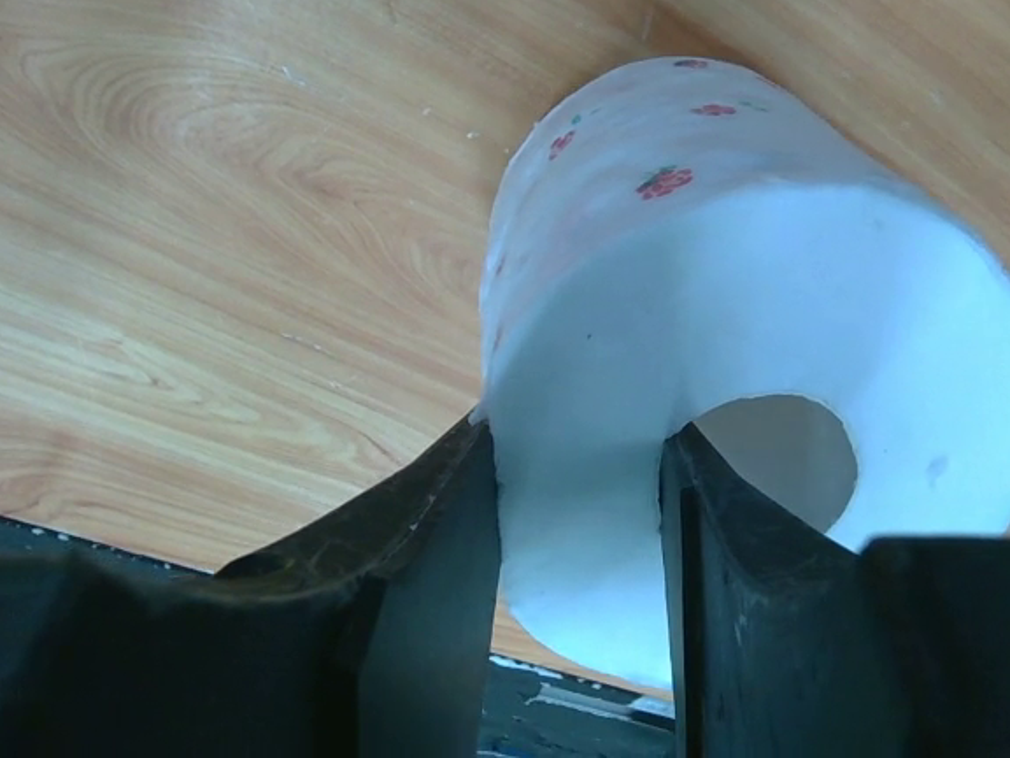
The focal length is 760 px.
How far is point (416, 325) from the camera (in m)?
0.258
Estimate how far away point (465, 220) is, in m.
0.242
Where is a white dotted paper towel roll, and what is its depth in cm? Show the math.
Pixel: (732, 285)
Edges: (496, 445), (964, 228)
Span in pixels = sqrt((964 - 496)^2 + (445 - 228)^2) = 516 px
True span: about 8.0 cm
Depth = focal length * true span / span in pixels = 760 * 8.0 / 516 = 11.8 cm
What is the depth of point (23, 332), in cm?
23.8
